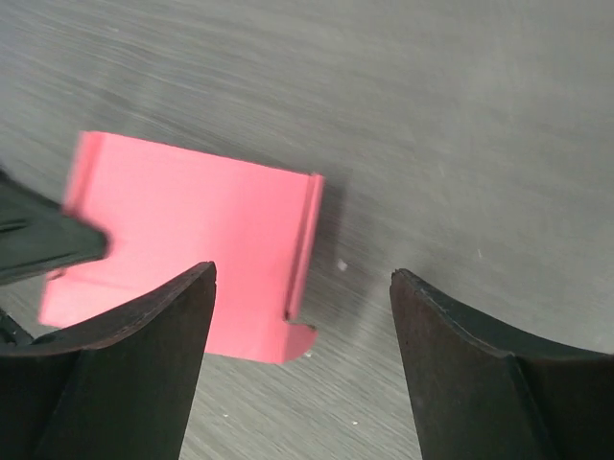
Prompt: Who is nearer to the camera, the spot at (107, 223) or the spot at (239, 50)?
A: the spot at (239, 50) B: the spot at (107, 223)
Response: B

Prompt: From the camera, how far is the spot at (532, 287)?
A: 81cm B: 20cm C: 40cm D: 163cm
Response: B

Prompt: depth of the spot at (58, 216)
A: 39cm B: 18cm
Response: B

Prompt: Camera-to-spot at (366, 434) range?
A: 9cm B: 14cm C: 22cm
Response: C

Prompt: What's the distance to the spot at (352, 409) from the camera position?
A: 23cm B: 45cm C: 11cm
Response: A

Prompt: distance from camera to the spot at (103, 326)?
A: 4cm B: 8cm
Response: B

Prompt: If I drew a straight line from the spot at (532, 287) to the spot at (239, 50), how long would it be?
A: 6cm B: 25cm C: 12cm
Response: B

